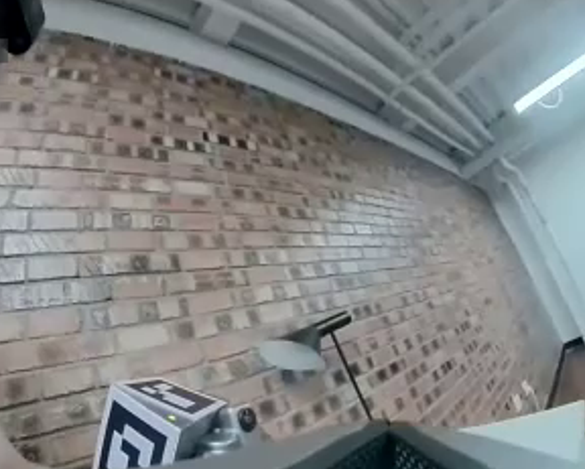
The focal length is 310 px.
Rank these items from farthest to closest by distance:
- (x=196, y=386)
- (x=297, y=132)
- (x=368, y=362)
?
(x=297, y=132)
(x=368, y=362)
(x=196, y=386)

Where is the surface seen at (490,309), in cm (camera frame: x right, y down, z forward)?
(134.9, 52.1, 177.3)

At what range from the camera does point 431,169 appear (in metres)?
2.447

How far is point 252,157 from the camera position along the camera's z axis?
1193 millimetres

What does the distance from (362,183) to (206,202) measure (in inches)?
35.07

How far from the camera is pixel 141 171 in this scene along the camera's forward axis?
0.890 meters

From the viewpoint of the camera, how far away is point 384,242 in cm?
141.6

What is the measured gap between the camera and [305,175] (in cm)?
132.7

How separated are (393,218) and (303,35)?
1.071m

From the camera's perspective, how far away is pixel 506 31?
162.1 centimetres

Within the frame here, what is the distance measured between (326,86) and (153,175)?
5.411 ft

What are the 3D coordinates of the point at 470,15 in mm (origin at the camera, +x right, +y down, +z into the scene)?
(1063, -1511, 1580)

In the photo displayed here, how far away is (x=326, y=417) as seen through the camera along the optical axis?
78.5 cm

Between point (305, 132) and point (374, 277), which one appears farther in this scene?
point (305, 132)

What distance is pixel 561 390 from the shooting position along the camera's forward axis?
1.748 meters

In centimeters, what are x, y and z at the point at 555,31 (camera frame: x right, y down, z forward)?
(201.5, -180.2, 168.5)

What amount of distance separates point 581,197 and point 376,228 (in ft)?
9.950

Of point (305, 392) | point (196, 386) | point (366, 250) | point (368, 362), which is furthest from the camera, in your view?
point (366, 250)

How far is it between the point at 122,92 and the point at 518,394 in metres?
2.512

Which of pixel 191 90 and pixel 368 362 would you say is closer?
pixel 368 362

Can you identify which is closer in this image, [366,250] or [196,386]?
[196,386]

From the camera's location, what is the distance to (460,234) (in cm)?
209.6

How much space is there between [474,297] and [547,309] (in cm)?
211.5
